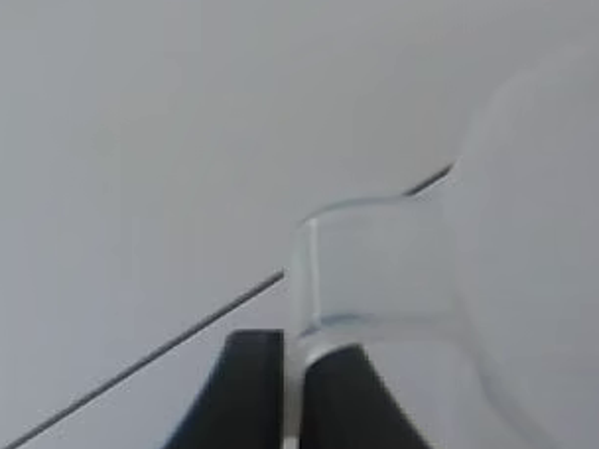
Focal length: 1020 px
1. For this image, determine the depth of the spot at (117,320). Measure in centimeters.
~43.6 centimeters
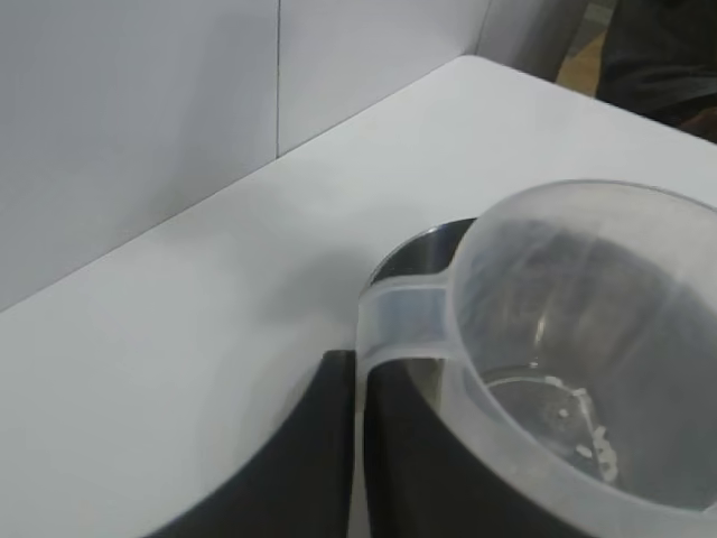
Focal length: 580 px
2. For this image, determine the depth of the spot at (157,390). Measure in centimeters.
~40.2 centimeters
